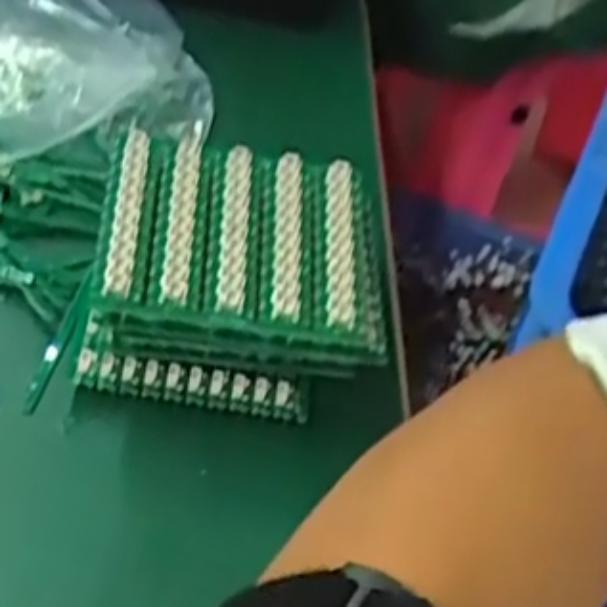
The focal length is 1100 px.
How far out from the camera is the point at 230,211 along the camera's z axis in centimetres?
37.9

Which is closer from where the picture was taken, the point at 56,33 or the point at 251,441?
the point at 251,441

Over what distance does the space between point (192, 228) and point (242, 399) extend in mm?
59

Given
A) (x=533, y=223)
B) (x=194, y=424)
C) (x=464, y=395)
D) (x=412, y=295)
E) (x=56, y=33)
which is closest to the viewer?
(x=464, y=395)

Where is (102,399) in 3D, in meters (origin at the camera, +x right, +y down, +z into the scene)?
(-0.068, 0.032, 0.368)

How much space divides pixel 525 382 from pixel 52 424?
0.155 m

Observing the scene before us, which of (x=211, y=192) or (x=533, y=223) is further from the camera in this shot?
(x=533, y=223)

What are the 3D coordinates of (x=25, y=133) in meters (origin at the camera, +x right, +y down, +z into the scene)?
(-0.109, -0.067, 0.435)

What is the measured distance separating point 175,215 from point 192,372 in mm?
53

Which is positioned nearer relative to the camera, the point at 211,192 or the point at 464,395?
the point at 464,395

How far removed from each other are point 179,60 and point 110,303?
0.567 feet

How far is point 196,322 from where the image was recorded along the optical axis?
347 millimetres

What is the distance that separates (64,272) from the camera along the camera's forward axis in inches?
16.04

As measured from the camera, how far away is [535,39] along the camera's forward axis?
1260 millimetres

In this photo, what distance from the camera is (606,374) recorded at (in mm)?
319

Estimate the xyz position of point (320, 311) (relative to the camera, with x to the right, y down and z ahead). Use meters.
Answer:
(0.005, 0.003, 0.361)

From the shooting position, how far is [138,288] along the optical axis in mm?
351

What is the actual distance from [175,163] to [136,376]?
7.8 centimetres

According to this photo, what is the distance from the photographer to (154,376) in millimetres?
368

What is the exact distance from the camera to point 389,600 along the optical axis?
0.807 ft

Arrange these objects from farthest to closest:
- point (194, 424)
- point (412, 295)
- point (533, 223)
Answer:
1. point (533, 223)
2. point (412, 295)
3. point (194, 424)

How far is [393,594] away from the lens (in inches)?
9.73
